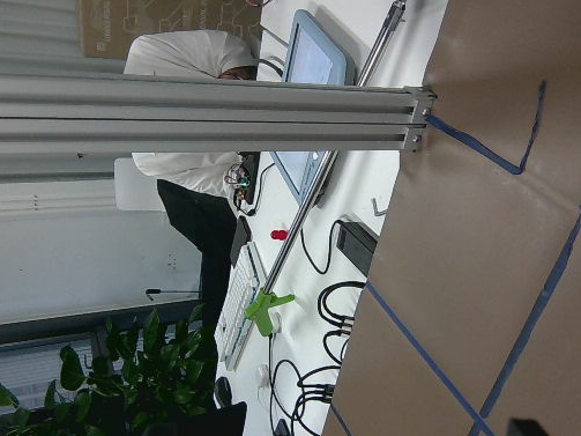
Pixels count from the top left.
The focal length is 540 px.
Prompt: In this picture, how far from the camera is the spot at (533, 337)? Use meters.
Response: 0.474 m.

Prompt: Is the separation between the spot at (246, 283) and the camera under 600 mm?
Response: No.

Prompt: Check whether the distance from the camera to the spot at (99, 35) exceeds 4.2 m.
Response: No.

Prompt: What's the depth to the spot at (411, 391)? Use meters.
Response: 0.643 m.

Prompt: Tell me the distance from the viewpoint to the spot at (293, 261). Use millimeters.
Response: 1109 mm.

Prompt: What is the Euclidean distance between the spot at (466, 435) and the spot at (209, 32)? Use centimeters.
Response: 131.9 cm.

